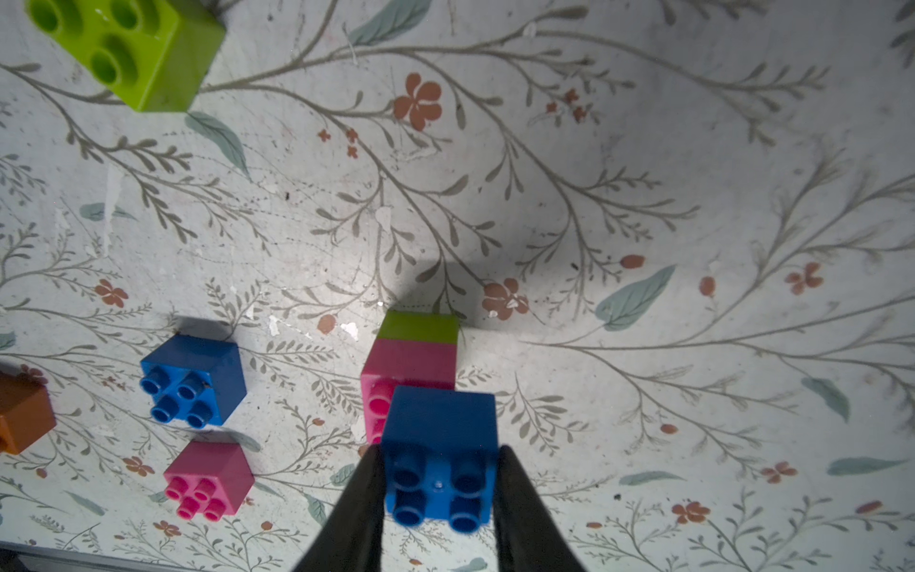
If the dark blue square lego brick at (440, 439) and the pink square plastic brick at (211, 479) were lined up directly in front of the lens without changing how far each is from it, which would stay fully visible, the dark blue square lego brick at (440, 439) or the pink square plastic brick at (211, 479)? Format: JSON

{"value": "the dark blue square lego brick"}

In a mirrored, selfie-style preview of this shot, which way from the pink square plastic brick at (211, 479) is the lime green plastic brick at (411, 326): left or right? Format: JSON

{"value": "left"}

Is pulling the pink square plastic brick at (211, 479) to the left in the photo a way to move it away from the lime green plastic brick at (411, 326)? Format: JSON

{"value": "yes"}

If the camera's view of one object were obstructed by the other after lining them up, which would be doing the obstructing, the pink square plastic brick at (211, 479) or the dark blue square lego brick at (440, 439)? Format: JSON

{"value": "the dark blue square lego brick"}

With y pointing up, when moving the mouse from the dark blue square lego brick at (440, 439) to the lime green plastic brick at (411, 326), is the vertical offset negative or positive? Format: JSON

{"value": "positive"}

